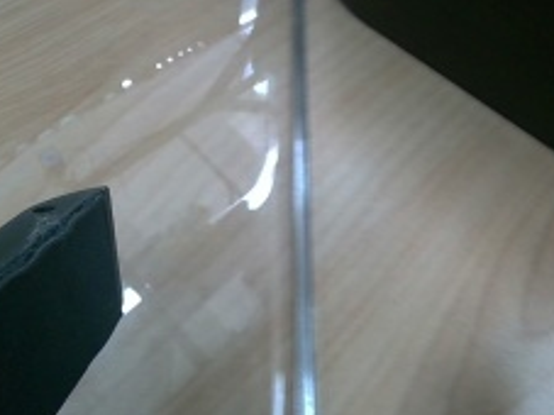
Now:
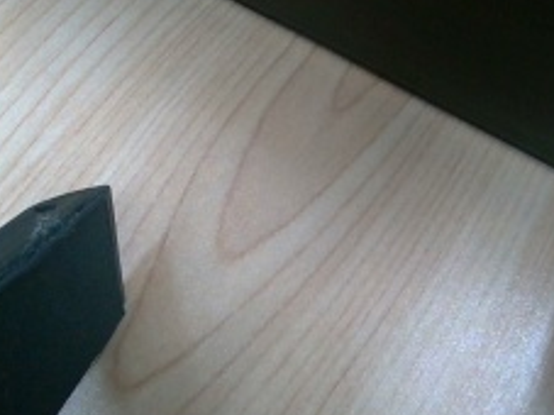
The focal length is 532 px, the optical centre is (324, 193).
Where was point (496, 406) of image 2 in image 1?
out of view
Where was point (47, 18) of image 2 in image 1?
[367, 112]
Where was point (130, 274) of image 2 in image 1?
[455, 336]
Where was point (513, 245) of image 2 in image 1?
out of view
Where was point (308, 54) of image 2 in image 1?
out of view
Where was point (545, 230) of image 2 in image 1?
out of view
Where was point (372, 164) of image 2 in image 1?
out of view
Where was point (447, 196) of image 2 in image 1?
out of view
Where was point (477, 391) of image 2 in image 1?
out of view
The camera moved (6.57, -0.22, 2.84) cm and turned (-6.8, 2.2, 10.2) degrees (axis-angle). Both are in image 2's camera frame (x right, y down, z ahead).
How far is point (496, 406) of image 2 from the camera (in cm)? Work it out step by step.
Match in image 1: out of view, so can't triangulate
Depth ≈ 8.8 cm
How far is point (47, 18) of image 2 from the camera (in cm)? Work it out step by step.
Match in image 1: (367, 112)
Lens distortion: small
With the camera's turn undone = (367, 112) rotated by (6.8, -2.2, -10.2) degrees = (326, 42)
Parallax in x = 326 − 47 = 279 px
Pixels from centre = 326 − 324 = 2 px
Depth = (focal length × move right − pixels from centre × move ahead) / parallax = (532 × 6.57 − 2 × 2.84) / 279 = (3495.24 − 5.68) / 279 = 3489.56 / 279 = 12.5 cm
